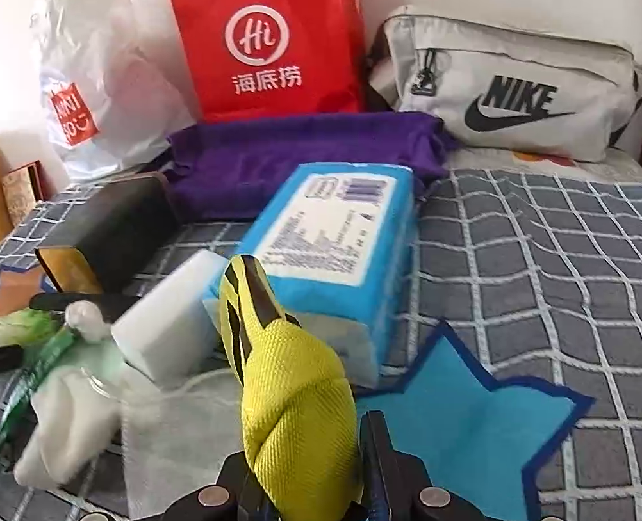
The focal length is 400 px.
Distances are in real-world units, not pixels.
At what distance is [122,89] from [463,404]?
1.778 feet

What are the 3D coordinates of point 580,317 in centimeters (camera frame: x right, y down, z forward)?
(16.6, 3.0, 21.2)

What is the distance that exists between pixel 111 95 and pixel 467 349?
0.517 metres

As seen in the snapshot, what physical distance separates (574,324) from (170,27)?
2.270ft

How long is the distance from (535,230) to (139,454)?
0.328 m

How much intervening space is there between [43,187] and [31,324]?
79.8 centimetres

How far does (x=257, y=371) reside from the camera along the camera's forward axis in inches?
3.37

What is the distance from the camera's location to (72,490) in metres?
0.165

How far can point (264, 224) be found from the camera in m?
0.243

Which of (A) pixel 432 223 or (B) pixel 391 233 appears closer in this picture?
(B) pixel 391 233

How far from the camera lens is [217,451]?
0.590 ft

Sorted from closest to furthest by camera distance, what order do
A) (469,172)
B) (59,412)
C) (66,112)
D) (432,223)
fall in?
(59,412) → (432,223) → (469,172) → (66,112)

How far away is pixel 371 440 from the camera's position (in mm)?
92

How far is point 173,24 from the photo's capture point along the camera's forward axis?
54.7 centimetres

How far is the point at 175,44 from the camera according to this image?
569 millimetres

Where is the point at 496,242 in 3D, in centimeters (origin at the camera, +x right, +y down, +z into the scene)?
(13.4, -1.7, 28.2)

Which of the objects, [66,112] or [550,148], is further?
[66,112]

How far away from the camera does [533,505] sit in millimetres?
131

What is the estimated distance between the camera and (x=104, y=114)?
1.523 feet

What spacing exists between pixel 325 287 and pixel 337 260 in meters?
0.020

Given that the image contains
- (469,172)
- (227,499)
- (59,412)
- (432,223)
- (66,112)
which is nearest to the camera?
(227,499)

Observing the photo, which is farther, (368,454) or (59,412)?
(59,412)

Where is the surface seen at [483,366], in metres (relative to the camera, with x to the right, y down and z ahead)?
(0.090, 0.056, 0.200)
